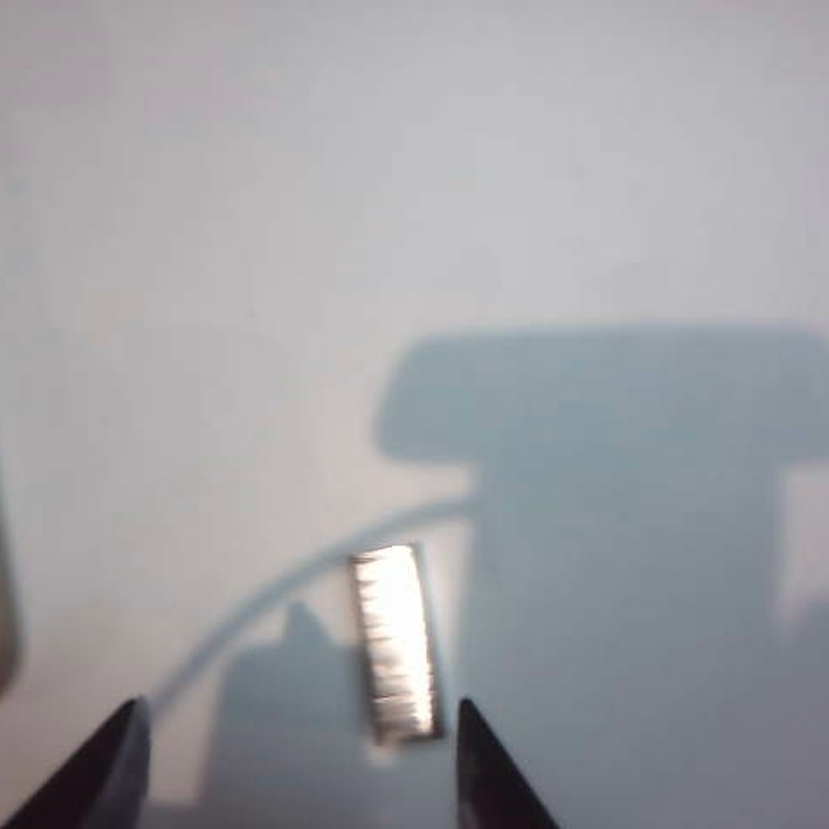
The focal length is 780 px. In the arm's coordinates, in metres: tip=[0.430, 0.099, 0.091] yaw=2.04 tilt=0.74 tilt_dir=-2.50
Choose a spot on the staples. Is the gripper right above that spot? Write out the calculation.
Staples: pixel (392, 645)
Spot straight below the gripper: (370, 662)
Gap right in the picture ≈ 0.004 m
Gap up in the picture ≈ 0.004 m
Picture right, in the arm's axes = (cos(yaw), sin(yaw)) = (cos(2.04), sin(2.04)) = (-0.452, 0.892)
Picture up, in the arm's axes = (-sin(yaw), cos(yaw)) = (-0.892, -0.452)
Move = gap right × picture right + gap up × picture up = 0.004 × (-0.452, 0.892) + 0.004 × (-0.892, -0.452) = (-0.005, 0.002) m
Target = tip + move = (0.430, 0.099) + (-0.005, 0.002) = (0.425, 0.101) m
Distance to move = √((-0.005)² + 0.002²) = 0.005 m
Lined up (within 0.02 m)? 0.005 < 0.02, so yes
